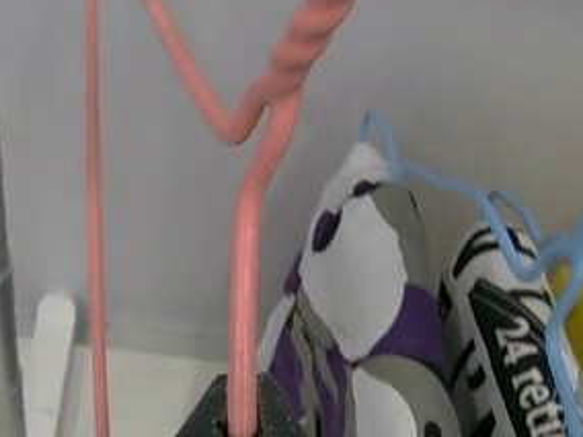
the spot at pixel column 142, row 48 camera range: 42.6 cm
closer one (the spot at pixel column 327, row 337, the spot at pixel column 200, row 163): the spot at pixel column 327, row 337
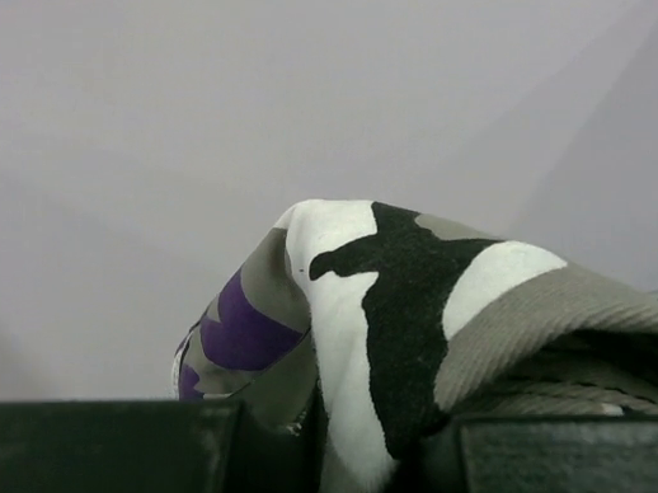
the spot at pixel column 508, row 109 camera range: 69.4 cm
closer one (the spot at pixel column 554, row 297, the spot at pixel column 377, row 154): the spot at pixel column 554, row 297
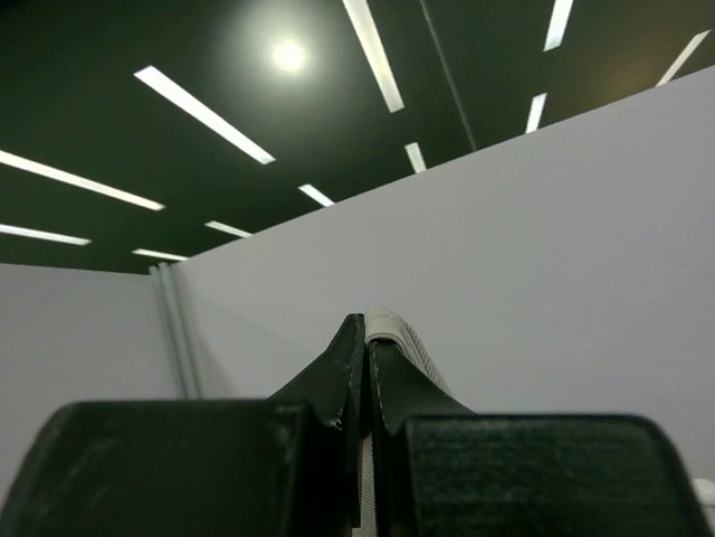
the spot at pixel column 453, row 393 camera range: 61.9 cm
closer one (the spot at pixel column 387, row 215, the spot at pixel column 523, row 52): the spot at pixel column 387, row 215
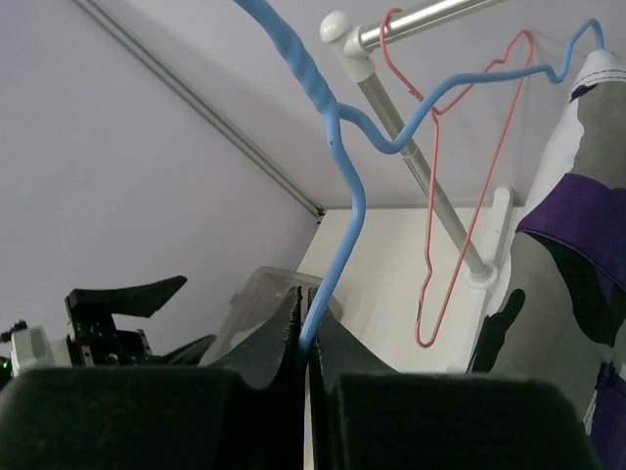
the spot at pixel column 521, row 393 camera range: 3.3 cm
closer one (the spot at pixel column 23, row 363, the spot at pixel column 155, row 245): the spot at pixel column 23, row 363
